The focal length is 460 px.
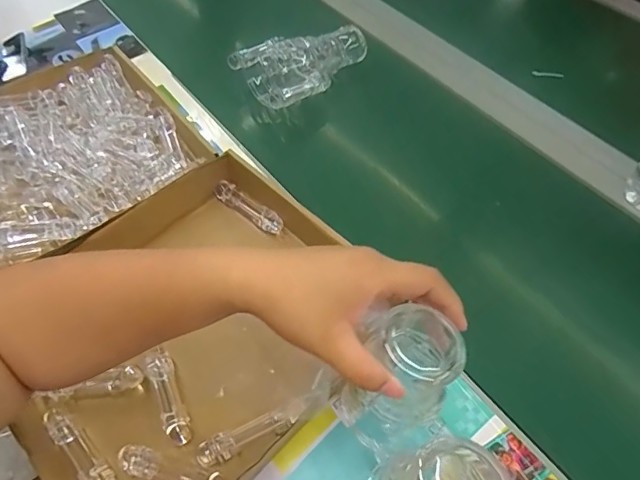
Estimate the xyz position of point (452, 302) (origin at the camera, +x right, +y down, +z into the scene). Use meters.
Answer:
(0.082, 0.039, 0.288)

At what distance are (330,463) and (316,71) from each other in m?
0.500

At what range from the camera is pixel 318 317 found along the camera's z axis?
27.1cm

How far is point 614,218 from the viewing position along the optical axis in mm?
584

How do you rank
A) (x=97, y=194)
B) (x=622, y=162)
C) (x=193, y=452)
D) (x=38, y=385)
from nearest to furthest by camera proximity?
(x=38, y=385), (x=193, y=452), (x=97, y=194), (x=622, y=162)

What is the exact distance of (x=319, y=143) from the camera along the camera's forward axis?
77.9 cm

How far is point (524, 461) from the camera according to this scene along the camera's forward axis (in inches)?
15.78

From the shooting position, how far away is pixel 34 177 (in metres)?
0.529

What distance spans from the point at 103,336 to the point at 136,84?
0.460m

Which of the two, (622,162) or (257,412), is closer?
(257,412)

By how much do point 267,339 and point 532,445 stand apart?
0.255 meters

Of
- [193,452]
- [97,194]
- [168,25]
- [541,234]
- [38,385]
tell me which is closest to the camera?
[38,385]

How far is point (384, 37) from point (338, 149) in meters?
0.214

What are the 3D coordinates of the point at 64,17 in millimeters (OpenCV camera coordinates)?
(-432, -378, 786)

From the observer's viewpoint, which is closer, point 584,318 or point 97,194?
point 97,194

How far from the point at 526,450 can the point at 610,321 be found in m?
0.278

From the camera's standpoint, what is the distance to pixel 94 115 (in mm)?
576

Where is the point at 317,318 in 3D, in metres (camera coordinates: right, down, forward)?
(-0.002, 0.046, 0.271)

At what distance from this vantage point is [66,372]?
318 mm

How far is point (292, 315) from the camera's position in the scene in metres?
0.272

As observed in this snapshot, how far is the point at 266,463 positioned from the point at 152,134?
395mm

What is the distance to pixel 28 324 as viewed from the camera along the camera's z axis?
11.61 inches

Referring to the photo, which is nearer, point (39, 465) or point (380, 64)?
point (39, 465)
